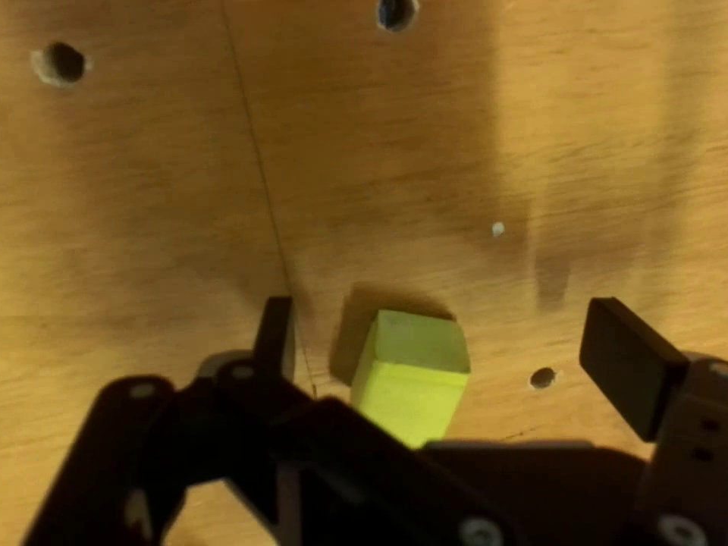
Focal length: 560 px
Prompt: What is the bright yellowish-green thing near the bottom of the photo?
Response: It looks like a small block.

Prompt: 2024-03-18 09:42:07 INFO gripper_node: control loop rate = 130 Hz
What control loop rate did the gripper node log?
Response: The gripper node logged a control loop rate of 130 Hz.

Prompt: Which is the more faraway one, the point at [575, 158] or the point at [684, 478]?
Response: The point at [575, 158].

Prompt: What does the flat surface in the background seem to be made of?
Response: It seems to be made of wood.

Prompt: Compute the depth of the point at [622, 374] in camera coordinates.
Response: 144 mm.

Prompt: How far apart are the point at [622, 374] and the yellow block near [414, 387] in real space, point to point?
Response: 53 mm.

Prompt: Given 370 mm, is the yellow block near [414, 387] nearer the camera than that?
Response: Yes.

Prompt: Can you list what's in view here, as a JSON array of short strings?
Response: ["yellow-green block", "black gripper", "wooden surface with holes"]

